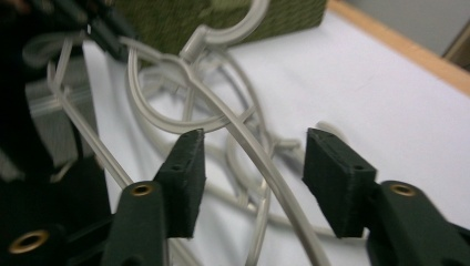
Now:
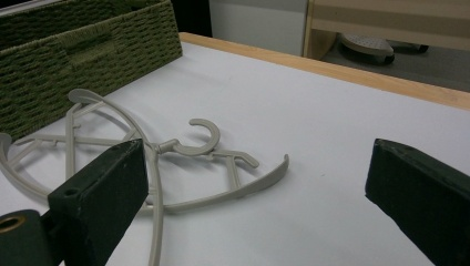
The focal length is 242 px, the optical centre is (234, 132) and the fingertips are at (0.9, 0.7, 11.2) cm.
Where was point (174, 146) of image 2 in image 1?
[294, 149]
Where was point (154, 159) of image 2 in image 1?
[270, 154]
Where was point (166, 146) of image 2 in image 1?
[287, 146]
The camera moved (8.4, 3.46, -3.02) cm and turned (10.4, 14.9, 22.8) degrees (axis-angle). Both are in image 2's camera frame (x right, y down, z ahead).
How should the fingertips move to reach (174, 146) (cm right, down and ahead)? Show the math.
Same point in image 1: (294, 149)
Lens distortion: small
Corrected for the turn = (294, 149) rotated by (-10.4, -14.9, -22.8) degrees = (242, 180)
Parallax in x = 242 - 174 = 68 px
Pixels from centre = 242 - 234 = 8 px
Depth = (focal length * move right - pixels from centre * move ahead) / parallax = (242 * 8.4 - 8 * (-3.02)) / 68 = (2032.8 - (-24.16)) / 68 = 2056.96 / 68 = 30.2 cm
Right of the camera = (x - centre x) * depth / focal length = (174 - 234) * 30.2 / 242 = -7.5 cm
Down from the camera = (y - centre y) * depth / focal length = (146 - 132) * 30.2 / 242 = 1.7 cm
From the fingertips = (right, down, depth) - fingertips = (-7.5, 1.7, 30.2) - (0.9, 0.7, 11.2) = (-8.4, 1.0, 19.0) cm
Would the fingertips close on that exact spot? no
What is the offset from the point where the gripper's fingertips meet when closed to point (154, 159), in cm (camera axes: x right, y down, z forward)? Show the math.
Same point in image 1: (270, 154)
Lens distortion: small
Corrected for the turn = (270, 154) rotated by (-10.4, -14.9, -22.8) degrees = (223, 194)
Parallax in x = 223 - 154 = 69 px
Pixels from centre = 223 - 234 = -11 px
Depth = (focal length * move right - pixels from centre * move ahead) / parallax = (242 * 8.4 - (-11) * (-3.02)) / 69 = (2032.8 - 33.22) / 69 = 1999.58 / 69 = 29.0 cm
Right of the camera = (x - centre x) * depth / focal length = (154 - 234) * 29.0 / 242 = -9.6 cm
Down from the camera = (y - centre y) * depth / focal length = (159 - 132) * 29.0 / 242 = 3.2 cm
From the fingertips = (right, down, depth) - fingertips = (-9.6, 3.2, 29.0) - (0.9, 0.7, 11.2) = (-10.5, 2.5, 17.8) cm
Would the fingertips close on that exact spot? no
